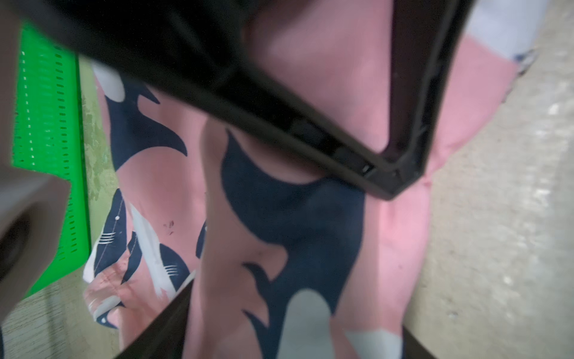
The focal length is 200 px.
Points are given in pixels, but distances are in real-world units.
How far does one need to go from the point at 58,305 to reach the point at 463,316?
0.64 metres

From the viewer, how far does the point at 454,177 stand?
7.9 cm

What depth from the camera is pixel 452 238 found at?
8.1cm

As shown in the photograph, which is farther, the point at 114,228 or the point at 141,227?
the point at 114,228

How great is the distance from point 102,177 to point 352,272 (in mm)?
281

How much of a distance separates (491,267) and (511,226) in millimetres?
16

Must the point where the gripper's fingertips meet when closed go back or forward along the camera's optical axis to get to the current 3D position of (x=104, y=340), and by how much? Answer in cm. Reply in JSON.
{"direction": "forward", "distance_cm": 19.7}

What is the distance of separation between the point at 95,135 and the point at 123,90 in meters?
0.15

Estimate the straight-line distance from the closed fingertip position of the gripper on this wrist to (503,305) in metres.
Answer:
0.09

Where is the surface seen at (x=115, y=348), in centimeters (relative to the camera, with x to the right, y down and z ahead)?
(-22.7, 22.4, 27.6)

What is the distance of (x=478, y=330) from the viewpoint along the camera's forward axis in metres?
0.08

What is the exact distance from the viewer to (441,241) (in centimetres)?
8.2

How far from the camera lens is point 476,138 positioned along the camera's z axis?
7.4cm

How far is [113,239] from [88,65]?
175 mm

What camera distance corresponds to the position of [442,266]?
83 mm

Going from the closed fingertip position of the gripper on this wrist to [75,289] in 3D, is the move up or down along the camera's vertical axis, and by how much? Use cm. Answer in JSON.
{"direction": "down", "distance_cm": 13.2}

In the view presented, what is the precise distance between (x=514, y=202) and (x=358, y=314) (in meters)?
0.07

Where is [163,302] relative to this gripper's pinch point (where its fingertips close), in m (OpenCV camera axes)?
(-0.088, 0.039, 0.055)

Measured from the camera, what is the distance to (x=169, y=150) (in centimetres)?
13.0

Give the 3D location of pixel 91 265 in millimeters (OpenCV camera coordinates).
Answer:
(-180, 82, 192)

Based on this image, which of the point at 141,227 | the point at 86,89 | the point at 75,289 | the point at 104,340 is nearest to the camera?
the point at 141,227

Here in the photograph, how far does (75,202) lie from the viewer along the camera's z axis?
0.25m

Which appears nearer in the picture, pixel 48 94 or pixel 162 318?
pixel 162 318

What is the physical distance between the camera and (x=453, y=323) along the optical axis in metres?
0.08

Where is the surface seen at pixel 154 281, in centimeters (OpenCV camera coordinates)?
(-9.6, 7.6, 15.3)

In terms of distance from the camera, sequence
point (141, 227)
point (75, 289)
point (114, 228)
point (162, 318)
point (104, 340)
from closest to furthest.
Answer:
point (162, 318) → point (141, 227) → point (114, 228) → point (104, 340) → point (75, 289)

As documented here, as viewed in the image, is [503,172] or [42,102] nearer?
[503,172]
